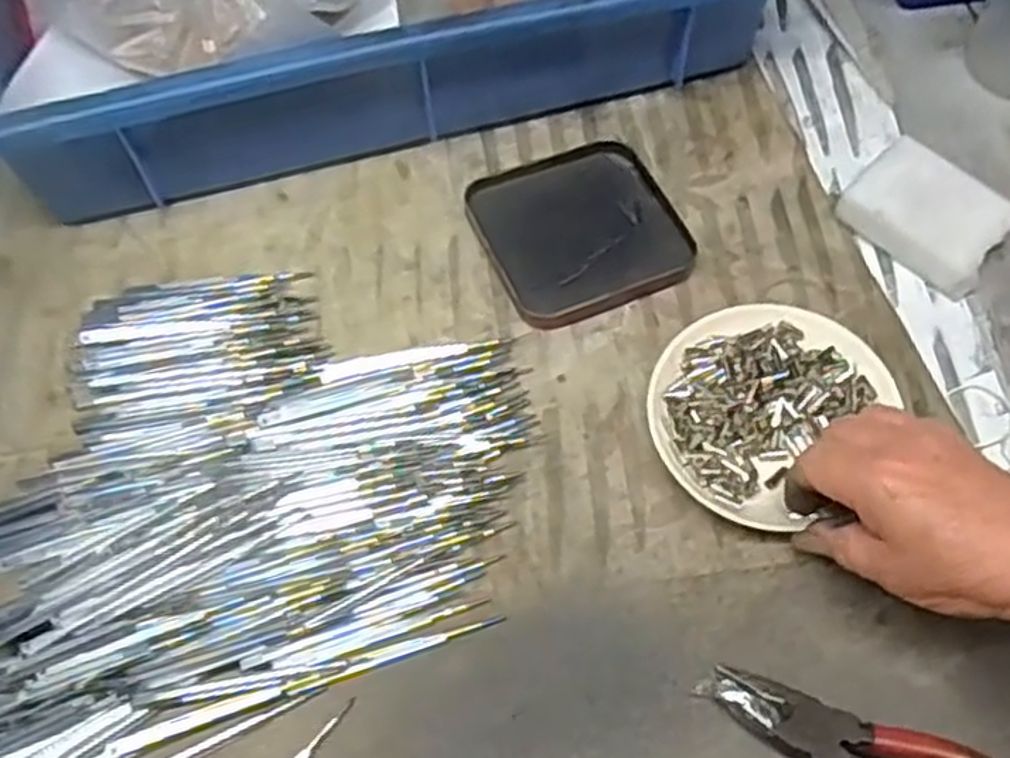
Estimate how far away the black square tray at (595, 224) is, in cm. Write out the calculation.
Edges: (492, 266), (666, 197)
True size ≈ 10.3 cm
Size in pixels = sqrt((666 - 492)^2 + (266 - 197)^2) = 187 px
Focal length ≈ 920 px
Distance from the camera = focal length * true size / size in pixels = 920 * 10.3 / 187 = 50.7 cm
